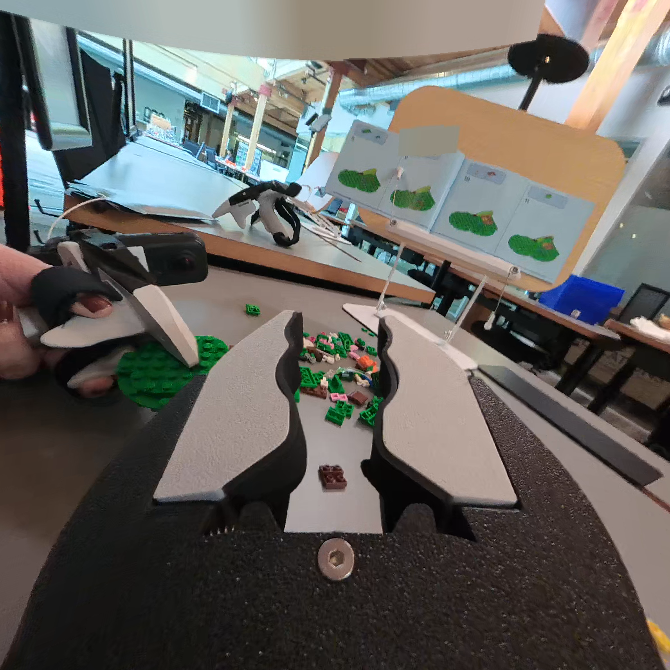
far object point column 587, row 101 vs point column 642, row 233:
Point column 642, row 233
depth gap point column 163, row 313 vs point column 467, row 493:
11.6 centimeters
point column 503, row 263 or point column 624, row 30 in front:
Point column 503, row 263
